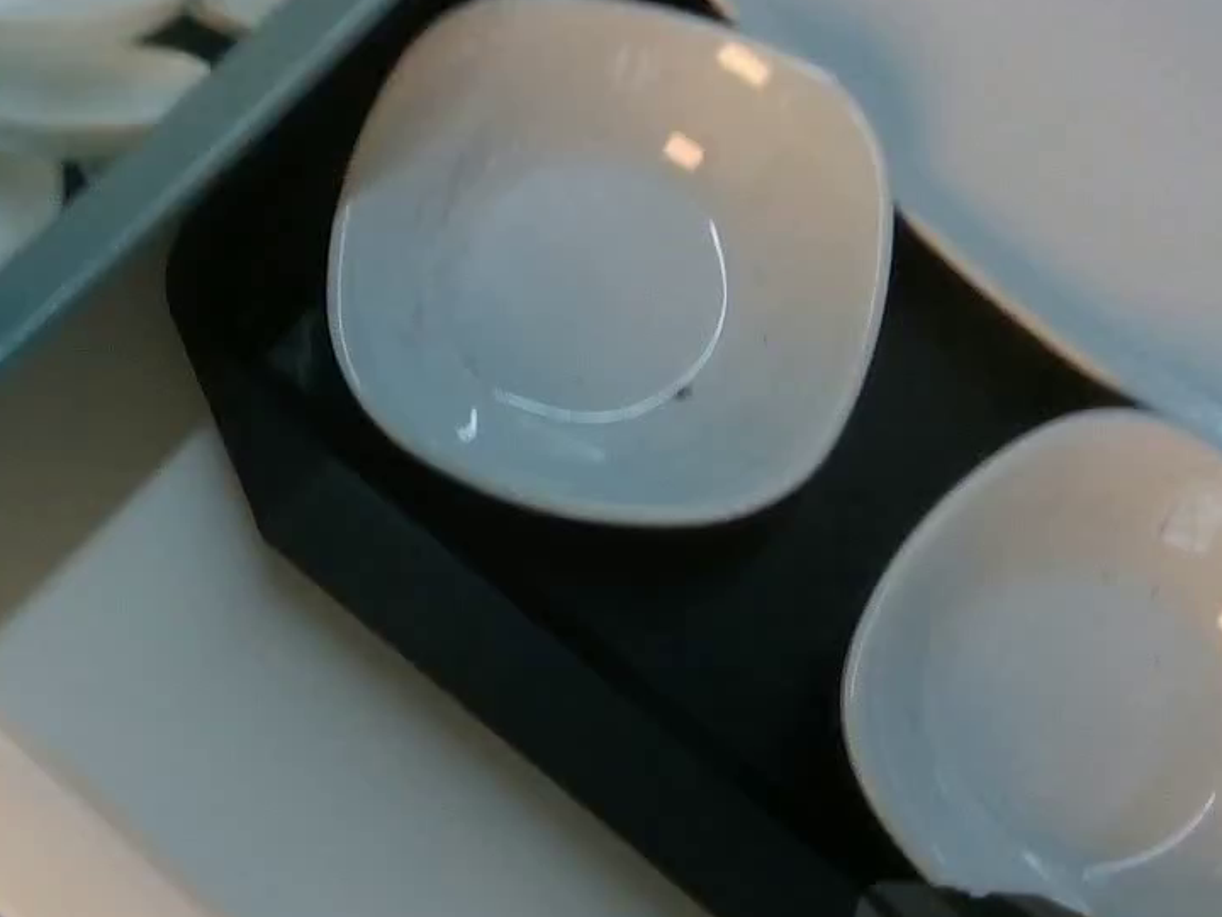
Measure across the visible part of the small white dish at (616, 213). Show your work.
Actual size ≈ 12.6 cm
Opposite edges: (343, 192), (875, 331)
Size in the image = sqrt((875 - 343)^2 + (331 - 192)^2) = 550 px
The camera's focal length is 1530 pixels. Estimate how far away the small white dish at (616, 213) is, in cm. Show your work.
Distance = focal length * actual size / size in the image = 1530 * 12.6 / 550 = 35.1 cm
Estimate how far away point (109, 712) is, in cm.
35.2
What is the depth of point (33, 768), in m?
0.21
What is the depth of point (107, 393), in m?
0.36
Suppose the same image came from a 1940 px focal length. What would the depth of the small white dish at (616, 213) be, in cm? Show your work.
Distance = focal length * actual size / size in the image = 1940 * 12.6 / 550 = 44.4 cm
